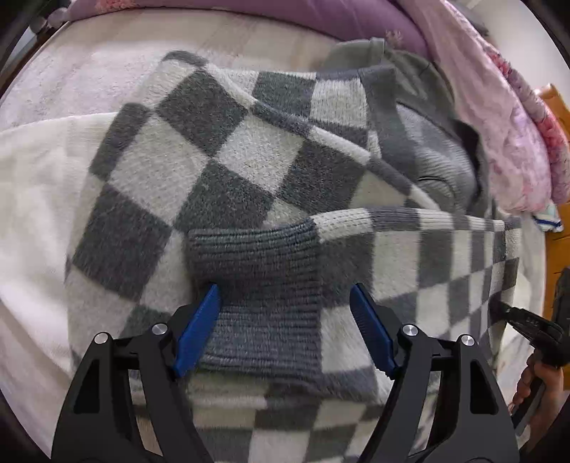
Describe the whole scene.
A grey and off-white checkered knit garment lies in a loose heap on pale fabric, with plain grey, pink and purple cloth around it. Dark gripper fingers with blue pads reach in from the bottom, and part of a hand with another dark device shows at the right edge.
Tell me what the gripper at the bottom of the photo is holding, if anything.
Nothing; its fingers are open.
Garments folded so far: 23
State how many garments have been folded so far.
23 garments
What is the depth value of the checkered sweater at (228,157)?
About 12.5 centimetres from the camera.
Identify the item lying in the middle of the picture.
It is a knitted garment with a grey and off-white checkered pattern.
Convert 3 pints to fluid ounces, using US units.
Three US pints equal 48 US fluid ounces.
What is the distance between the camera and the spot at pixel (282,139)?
13.7 centimetres, roughly.
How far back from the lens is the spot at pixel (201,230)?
It's roughly 11.2 centimetres from the lens.
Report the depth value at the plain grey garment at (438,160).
It's 17.5 centimetres away.
